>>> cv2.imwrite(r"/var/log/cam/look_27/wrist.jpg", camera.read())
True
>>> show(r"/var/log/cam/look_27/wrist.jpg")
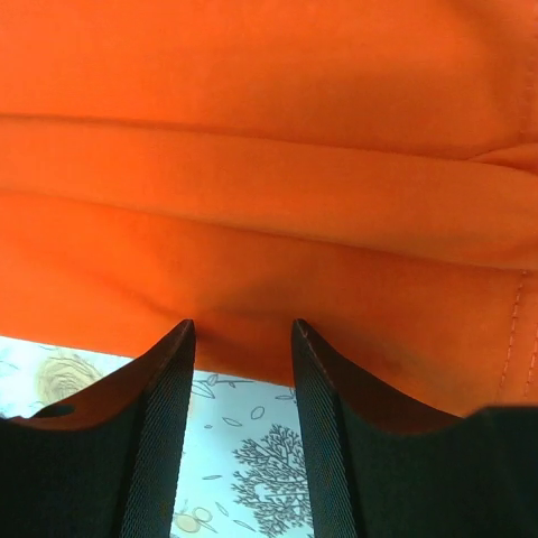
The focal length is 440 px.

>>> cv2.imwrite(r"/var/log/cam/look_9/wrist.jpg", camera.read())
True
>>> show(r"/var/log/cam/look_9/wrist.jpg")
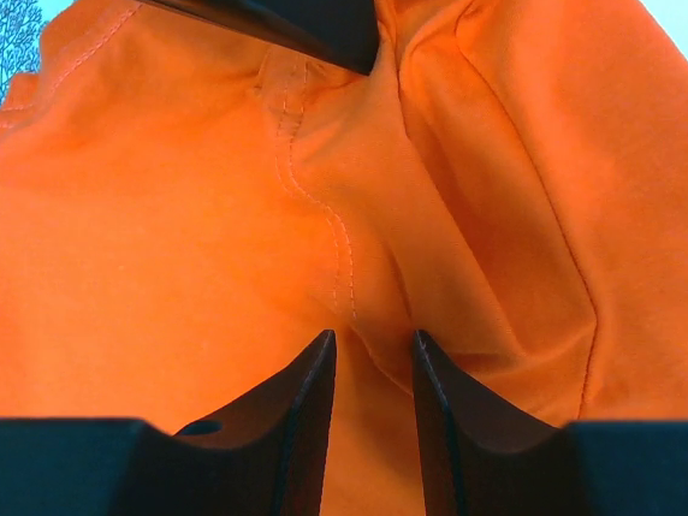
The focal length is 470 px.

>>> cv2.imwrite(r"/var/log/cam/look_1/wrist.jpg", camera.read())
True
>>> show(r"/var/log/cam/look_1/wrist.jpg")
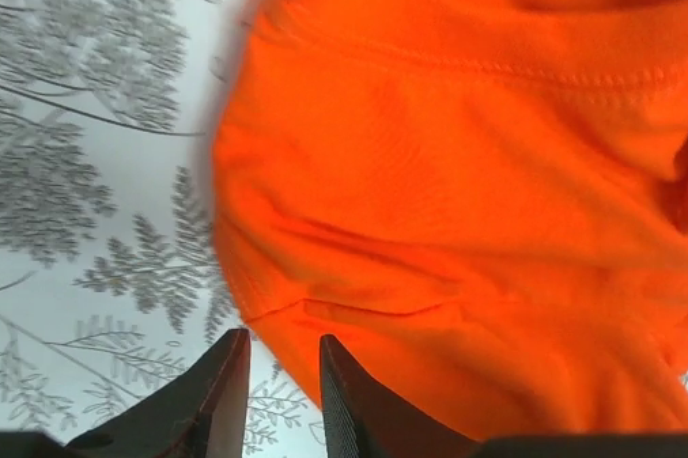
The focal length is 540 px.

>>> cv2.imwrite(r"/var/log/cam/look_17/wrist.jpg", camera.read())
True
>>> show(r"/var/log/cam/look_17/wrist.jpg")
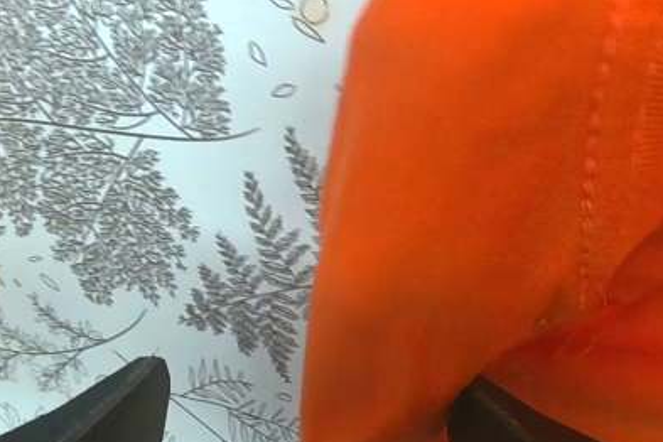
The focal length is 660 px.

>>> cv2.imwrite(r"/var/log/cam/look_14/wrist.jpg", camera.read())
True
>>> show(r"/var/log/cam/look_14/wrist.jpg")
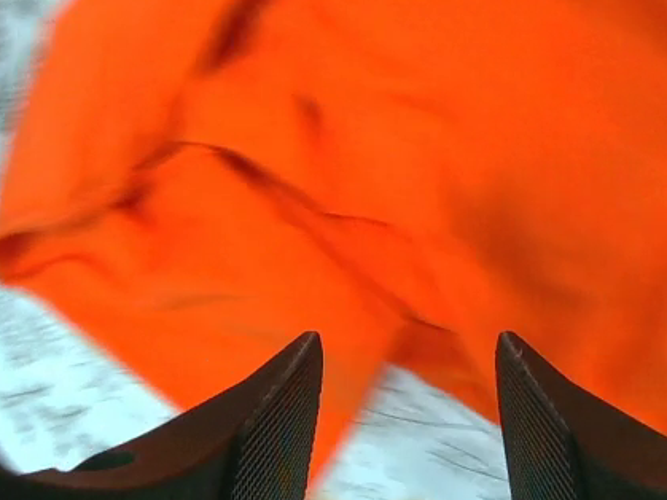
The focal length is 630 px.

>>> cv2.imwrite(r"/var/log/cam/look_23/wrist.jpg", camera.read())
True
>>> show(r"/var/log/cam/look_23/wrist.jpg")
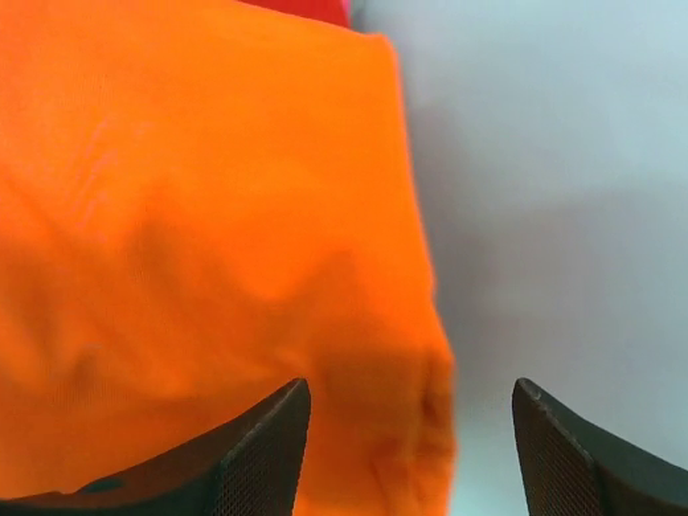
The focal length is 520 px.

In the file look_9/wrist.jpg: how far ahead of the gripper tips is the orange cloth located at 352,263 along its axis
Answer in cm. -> The fingertips would draw level with the orange cloth located at 352,263 after a forward move of 2.5 centimeters.
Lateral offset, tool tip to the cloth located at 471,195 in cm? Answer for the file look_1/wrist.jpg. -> For the fingers to line up with the cloth located at 471,195, the hand should shift 6.0 centimeters right.
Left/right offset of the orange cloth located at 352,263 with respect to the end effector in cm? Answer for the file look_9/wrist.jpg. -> The horizontal offset in the image from the tool tip to the orange cloth located at 352,263 is 0.7 centimeters left.
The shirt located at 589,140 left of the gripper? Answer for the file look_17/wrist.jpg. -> no
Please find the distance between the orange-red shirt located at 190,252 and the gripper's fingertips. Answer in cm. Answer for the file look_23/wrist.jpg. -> Straight-line range from the fingertips to the orange-red shirt located at 190,252: 8.2 centimeters.
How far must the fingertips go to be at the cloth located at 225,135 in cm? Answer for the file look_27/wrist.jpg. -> Measured from the fingertips, the cloth located at 225,135 is 6.4 centimeters away.
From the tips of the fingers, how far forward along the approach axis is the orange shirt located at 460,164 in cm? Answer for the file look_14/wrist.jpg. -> Along where the gripper points, the separation between its tips and the orange shirt located at 460,164 is 9.7 centimeters.
